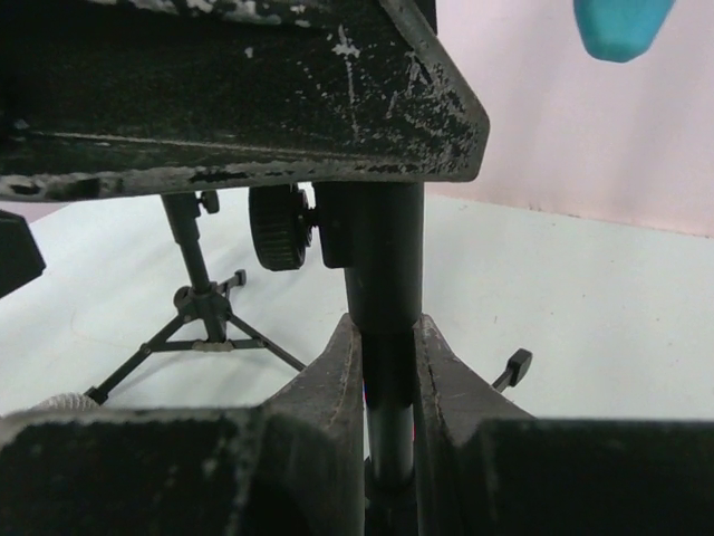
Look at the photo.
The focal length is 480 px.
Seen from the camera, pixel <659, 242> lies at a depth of 53.6 cm.
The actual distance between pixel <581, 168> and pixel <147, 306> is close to 53.4 cm.
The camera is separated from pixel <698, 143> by 52.1 cm.
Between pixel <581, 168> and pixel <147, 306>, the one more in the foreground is pixel <147, 306>.
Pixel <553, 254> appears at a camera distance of 53.1 cm.
